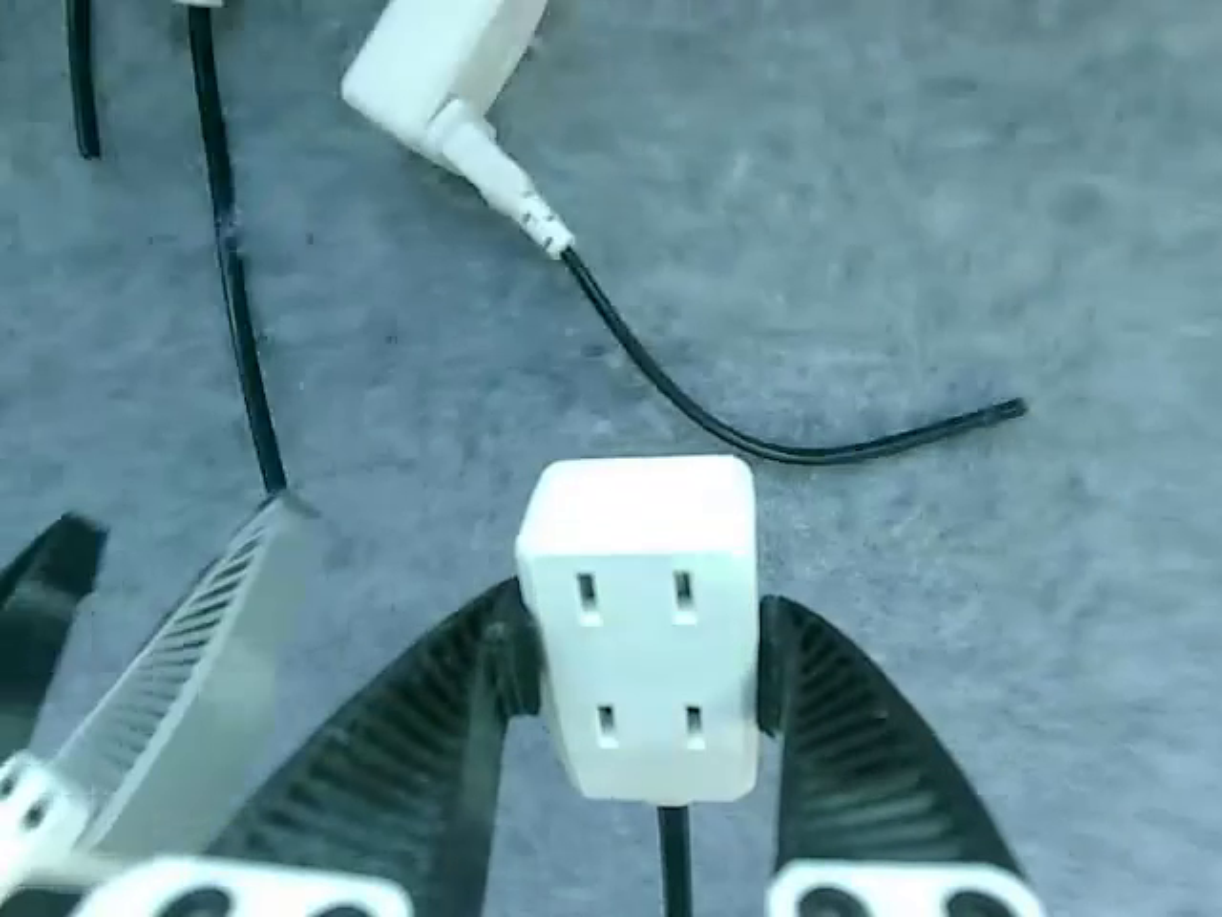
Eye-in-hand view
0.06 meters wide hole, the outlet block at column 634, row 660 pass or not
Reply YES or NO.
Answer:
YES.
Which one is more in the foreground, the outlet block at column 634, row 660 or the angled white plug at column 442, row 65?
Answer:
The outlet block.
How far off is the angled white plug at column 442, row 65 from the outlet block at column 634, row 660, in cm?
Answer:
14.6 centimeters.
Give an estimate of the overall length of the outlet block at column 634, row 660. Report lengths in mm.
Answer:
53 millimeters.
